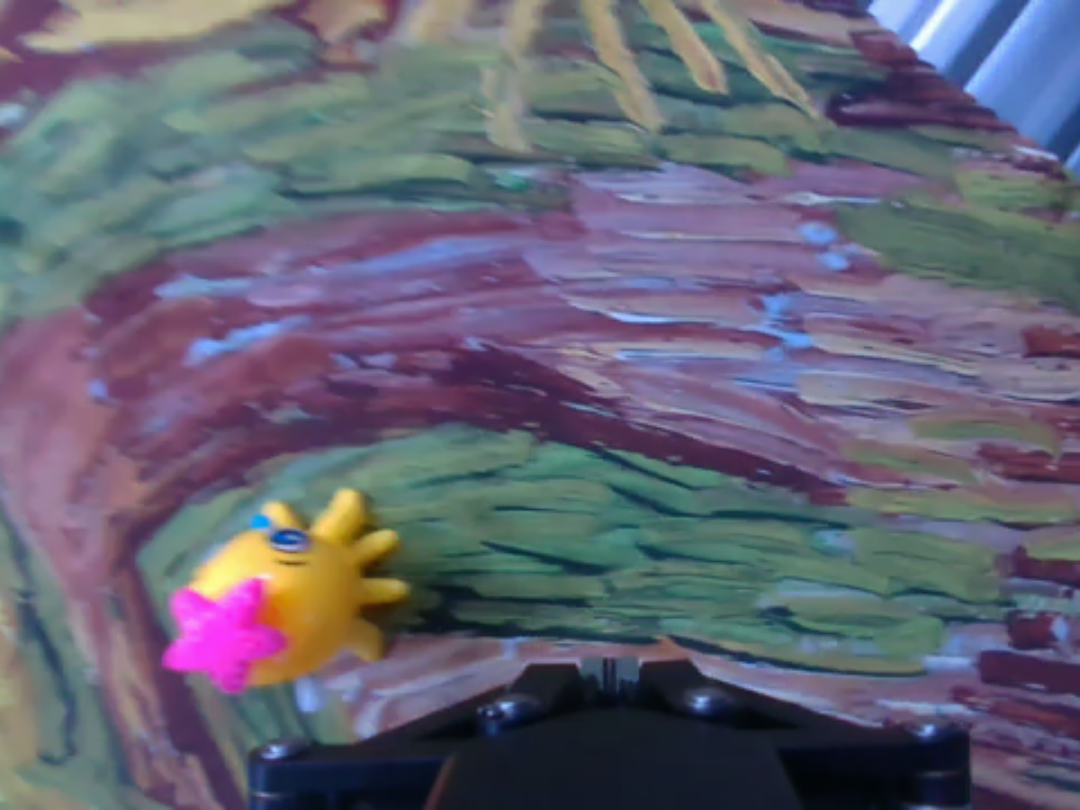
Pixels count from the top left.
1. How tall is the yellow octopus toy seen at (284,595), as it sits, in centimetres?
6.6 cm
